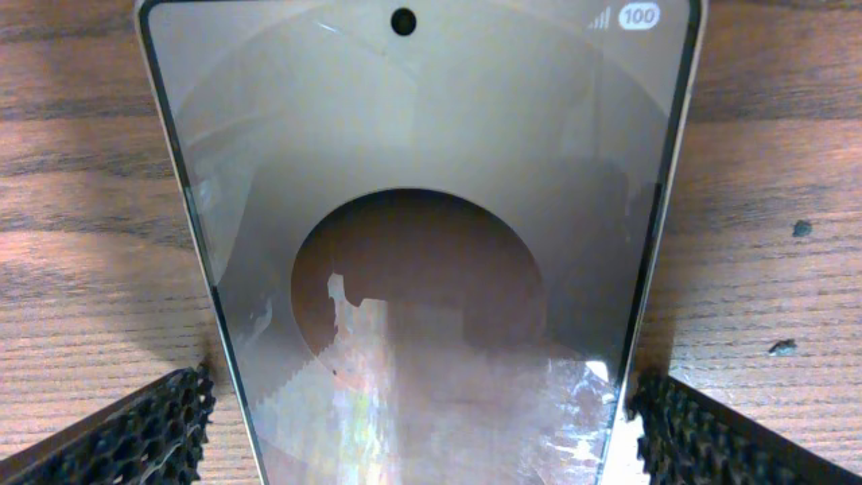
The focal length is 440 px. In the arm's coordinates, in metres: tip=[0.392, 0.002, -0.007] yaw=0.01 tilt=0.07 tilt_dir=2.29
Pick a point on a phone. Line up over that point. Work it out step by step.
Phone: at (419, 202)
Going straight down, the gripper lands at: (430, 397)
Gap right in the picture ≈ -0.003 m
Gap up in the picture ≈ 0.045 m
Picture right, in the arm's axes = (cos(yaw), sin(yaw)) = (cos(0.01), sin(0.01)) = (1.000, 0.010)
Picture up, in the arm's axes = (-sin(yaw), cos(yaw)) = (-0.010, 1.000)
Move = gap right × picture right + gap up × picture up = -0.003 × (1.000, 0.010) + 0.045 × (-0.010, 1.000) = (-0.003, 0.045) m
Goal = tip + move = (0.392, 0.002) + (-0.003, 0.045) = (0.389, 0.047) m
Length of the move = √((-0.003)² + 0.045²) = 0.045 m
Lined up before moving (within 0.02 m)? 0.045 ≥ 0.02, so no
